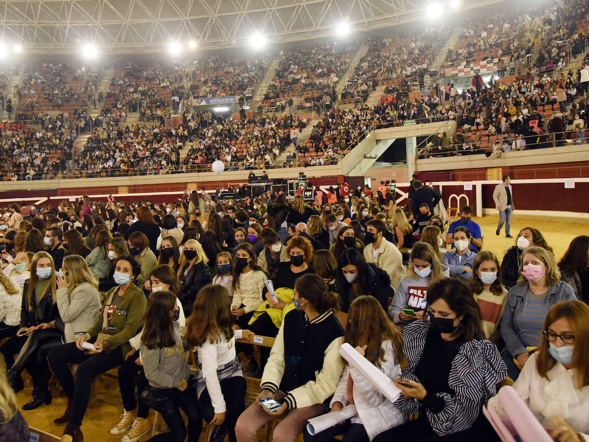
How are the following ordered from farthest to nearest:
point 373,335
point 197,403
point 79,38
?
point 79,38 > point 197,403 > point 373,335

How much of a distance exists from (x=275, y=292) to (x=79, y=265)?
2332 millimetres

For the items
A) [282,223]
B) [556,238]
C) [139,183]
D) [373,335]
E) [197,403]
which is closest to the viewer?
[373,335]

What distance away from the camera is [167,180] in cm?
2961

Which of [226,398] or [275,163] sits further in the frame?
[275,163]

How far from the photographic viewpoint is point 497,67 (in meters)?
27.9

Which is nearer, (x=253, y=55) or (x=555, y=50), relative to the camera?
(x=555, y=50)

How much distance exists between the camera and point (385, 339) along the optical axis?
3.55 metres

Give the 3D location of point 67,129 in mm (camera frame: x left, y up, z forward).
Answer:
(18430, 7379, 35599)

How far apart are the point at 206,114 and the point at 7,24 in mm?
19002

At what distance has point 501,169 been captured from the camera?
64.3 feet

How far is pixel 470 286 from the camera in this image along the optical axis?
465 cm

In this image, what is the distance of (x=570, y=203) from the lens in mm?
15976

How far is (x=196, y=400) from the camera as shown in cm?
421

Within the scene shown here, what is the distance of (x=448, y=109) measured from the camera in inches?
1008

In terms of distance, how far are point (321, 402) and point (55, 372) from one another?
10.1 feet

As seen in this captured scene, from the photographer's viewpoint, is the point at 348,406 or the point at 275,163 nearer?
the point at 348,406

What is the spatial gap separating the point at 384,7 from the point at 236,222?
110 feet

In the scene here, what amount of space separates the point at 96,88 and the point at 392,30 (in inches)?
1075

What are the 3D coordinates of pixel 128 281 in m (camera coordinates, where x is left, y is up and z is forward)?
(1.90, -0.69, 5.05)

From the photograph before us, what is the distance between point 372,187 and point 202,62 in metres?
25.2

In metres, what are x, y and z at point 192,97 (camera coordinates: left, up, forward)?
(8.88, 10.79, 38.82)

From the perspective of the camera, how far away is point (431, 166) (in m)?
22.9
